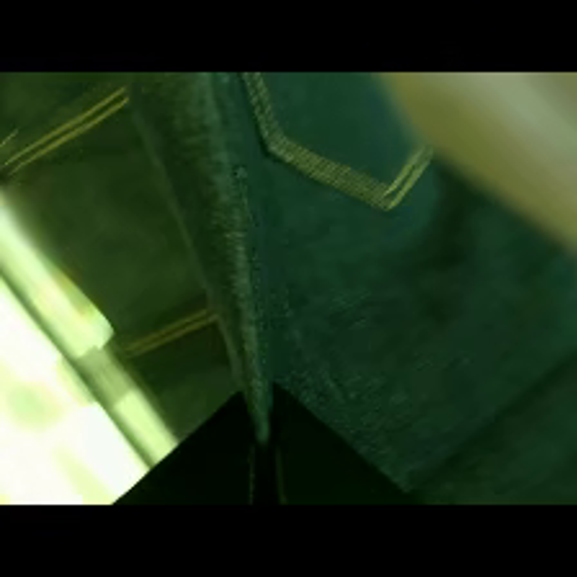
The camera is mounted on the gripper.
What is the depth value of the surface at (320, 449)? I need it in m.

The camera is 0.148 m from the surface at (320, 449).

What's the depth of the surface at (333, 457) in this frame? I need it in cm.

Approximately 14.3 cm.

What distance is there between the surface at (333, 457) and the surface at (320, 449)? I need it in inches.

I get 0.2 in.

